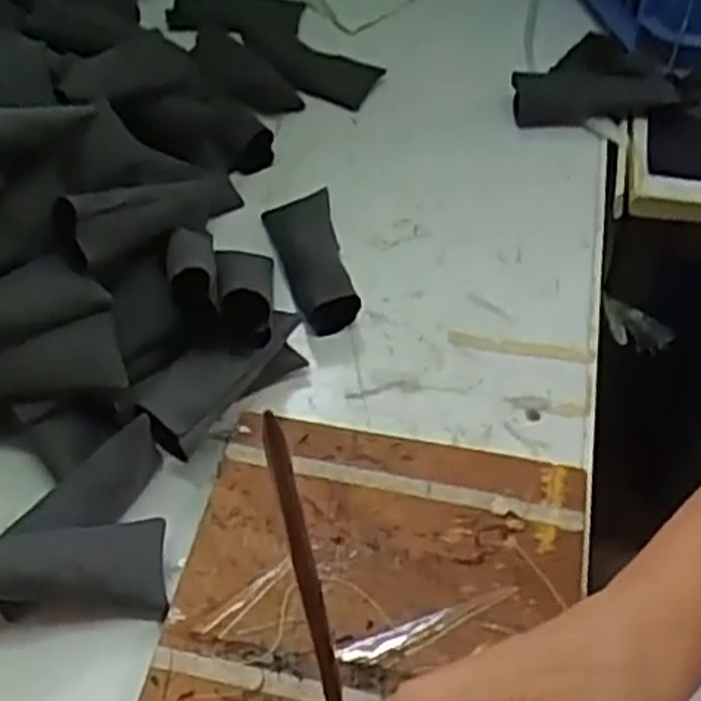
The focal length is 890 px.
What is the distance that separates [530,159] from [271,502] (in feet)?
0.988

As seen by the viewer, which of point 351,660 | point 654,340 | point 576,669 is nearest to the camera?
point 576,669

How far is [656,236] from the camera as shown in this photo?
1.914ft

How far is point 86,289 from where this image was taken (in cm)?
43.8

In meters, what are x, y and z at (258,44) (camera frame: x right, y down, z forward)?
(-0.066, -0.219, 0.643)

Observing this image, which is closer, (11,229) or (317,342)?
(11,229)

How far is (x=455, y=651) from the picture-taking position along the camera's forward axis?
0.378 meters

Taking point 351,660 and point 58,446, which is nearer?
point 351,660

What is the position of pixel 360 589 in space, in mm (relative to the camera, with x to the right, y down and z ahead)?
(4, 108, 396)

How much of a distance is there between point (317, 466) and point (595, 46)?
39.4 centimetres

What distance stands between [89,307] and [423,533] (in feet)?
0.651

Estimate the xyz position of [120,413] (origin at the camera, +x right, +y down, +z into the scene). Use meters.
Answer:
(-0.116, 0.032, 0.442)

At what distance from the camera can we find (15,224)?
0.433 m

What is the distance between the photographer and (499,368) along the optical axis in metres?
0.489

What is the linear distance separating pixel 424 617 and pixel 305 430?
0.114 metres

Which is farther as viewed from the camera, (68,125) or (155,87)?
(155,87)

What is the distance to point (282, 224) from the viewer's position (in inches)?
21.60

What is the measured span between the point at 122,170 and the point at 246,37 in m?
0.231

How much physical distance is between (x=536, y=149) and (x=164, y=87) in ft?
0.795

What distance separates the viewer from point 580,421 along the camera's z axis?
18.21 inches

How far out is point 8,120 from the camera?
16.23 inches

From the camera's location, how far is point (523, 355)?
49.6 centimetres

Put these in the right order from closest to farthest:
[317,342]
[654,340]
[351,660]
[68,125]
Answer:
[351,660] < [68,125] < [317,342] < [654,340]
